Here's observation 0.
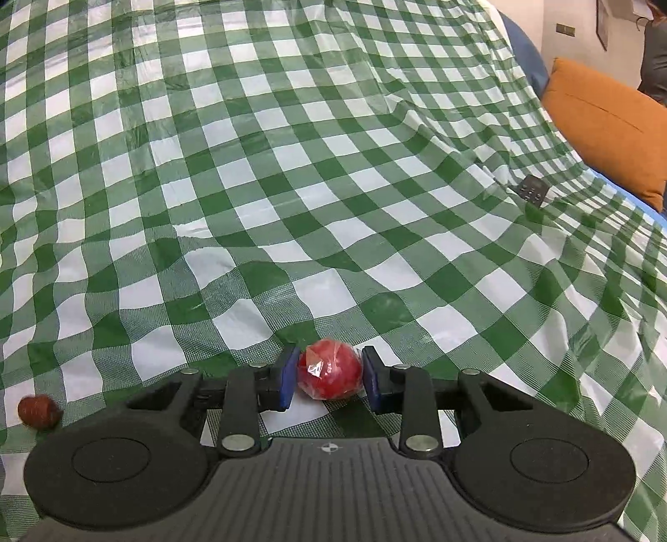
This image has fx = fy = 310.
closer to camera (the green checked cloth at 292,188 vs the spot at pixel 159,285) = The spot at pixel 159,285
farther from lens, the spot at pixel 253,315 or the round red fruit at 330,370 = The spot at pixel 253,315
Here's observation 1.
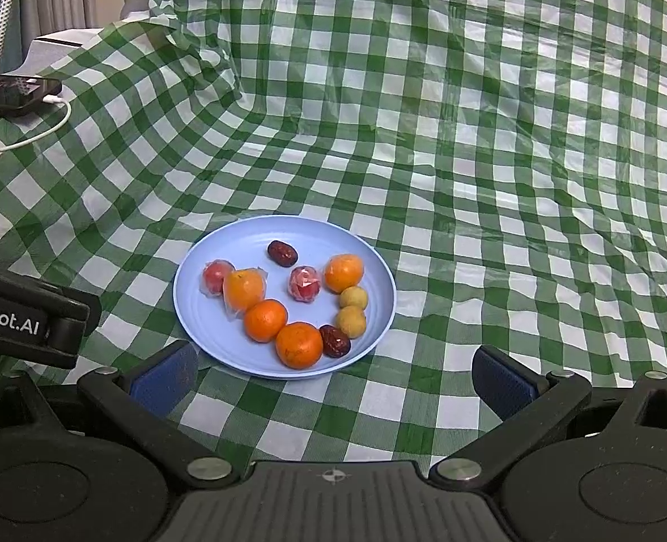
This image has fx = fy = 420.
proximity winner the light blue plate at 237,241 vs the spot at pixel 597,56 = The light blue plate at 237,241
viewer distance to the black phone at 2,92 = 0.32 m
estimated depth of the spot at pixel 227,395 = 0.31 m
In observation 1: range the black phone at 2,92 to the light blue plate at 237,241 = 0.32 m
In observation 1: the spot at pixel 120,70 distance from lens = 0.45 m
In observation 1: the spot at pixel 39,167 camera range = 0.33 m
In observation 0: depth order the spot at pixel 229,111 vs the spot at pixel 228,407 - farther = The spot at pixel 229,111
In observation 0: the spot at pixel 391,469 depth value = 0.05 m
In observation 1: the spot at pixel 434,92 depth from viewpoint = 0.60 m
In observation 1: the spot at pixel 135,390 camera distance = 0.09 m
